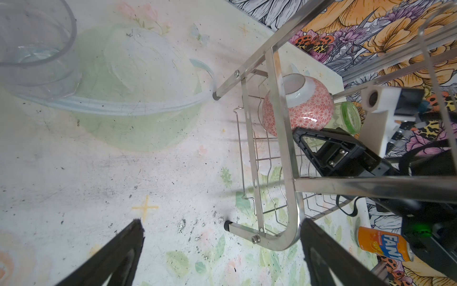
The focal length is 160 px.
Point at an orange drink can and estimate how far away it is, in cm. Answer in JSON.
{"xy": [385, 245], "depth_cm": 46.0}
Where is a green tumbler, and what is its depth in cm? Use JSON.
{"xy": [347, 118], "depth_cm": 29.8}
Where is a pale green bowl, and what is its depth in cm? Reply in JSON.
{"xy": [138, 94], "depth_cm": 24.5}
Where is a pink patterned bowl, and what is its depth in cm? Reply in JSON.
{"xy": [296, 111], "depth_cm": 23.3}
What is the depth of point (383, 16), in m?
0.482
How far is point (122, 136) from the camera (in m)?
0.223
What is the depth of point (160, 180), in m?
0.239
